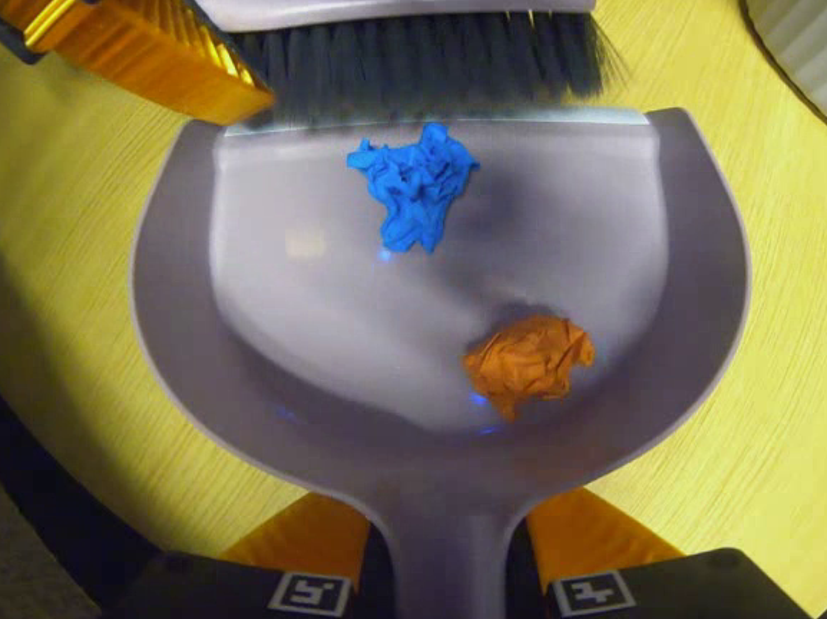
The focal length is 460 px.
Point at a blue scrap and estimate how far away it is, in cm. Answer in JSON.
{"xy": [417, 175], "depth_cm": 17.2}
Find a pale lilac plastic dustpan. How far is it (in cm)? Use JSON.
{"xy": [308, 328], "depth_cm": 16.5}
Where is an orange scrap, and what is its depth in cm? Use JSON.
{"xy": [525, 361], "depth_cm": 15.4}
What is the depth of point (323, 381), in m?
0.160
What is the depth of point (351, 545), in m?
0.089
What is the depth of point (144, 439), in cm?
17.3
